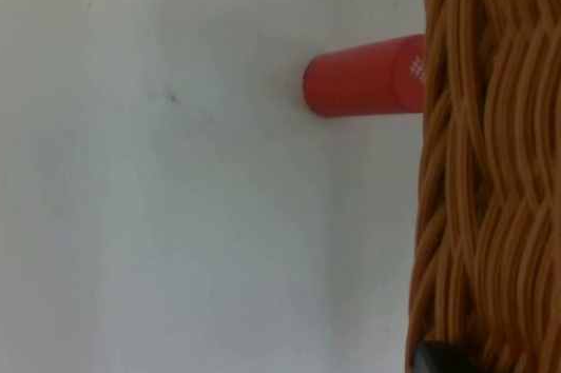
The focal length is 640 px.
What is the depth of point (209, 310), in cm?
27.3
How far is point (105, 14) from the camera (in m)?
0.25
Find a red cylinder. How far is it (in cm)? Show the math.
Position in the image: (376, 78)
Opposite edges: (363, 46), (367, 114)
Size in the image = √((367 - 363)² + (114 - 46)²) = 68 px
True size ≈ 2.7 cm
Depth = focal length × true size / size in the image = 640 × 2.7 / 68 = 25.4 cm
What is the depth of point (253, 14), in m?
0.27
